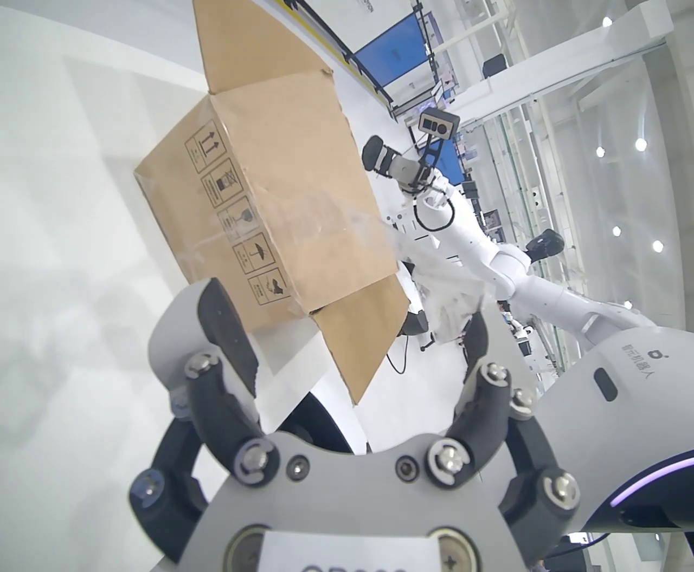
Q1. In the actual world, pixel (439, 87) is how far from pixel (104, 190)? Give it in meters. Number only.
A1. 6.489

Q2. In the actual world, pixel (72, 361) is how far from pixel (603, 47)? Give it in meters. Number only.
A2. 8.183

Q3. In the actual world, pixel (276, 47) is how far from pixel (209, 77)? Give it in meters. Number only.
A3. 0.139

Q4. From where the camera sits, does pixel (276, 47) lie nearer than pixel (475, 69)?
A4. Yes.

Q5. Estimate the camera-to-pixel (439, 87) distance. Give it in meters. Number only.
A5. 5.051

